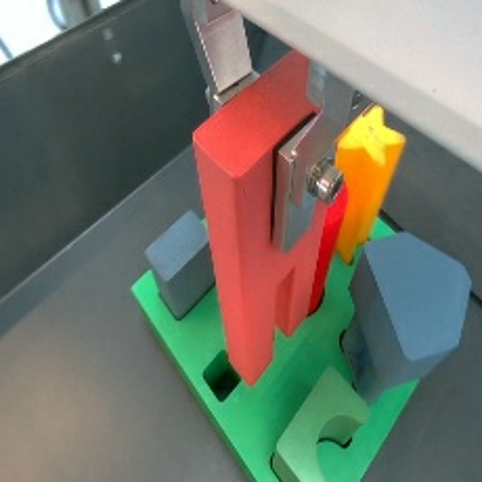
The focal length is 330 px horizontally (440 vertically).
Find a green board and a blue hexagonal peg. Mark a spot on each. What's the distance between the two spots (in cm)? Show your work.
Green board: pixel (193, 332), depth ≈ 29.5 cm
Blue hexagonal peg: pixel (418, 304), depth ≈ 19.4 cm
Difference in the image plane ≈ 15.3 cm
Depth difference = 29.5 - 19.4 = 10.1 cm
Distance = √(difference in the image plane² + depth difference²) = √(15.3² + 10.1²) = 18.3 cm
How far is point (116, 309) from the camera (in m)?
0.359
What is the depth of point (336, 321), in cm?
30.0
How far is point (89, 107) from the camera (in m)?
0.357
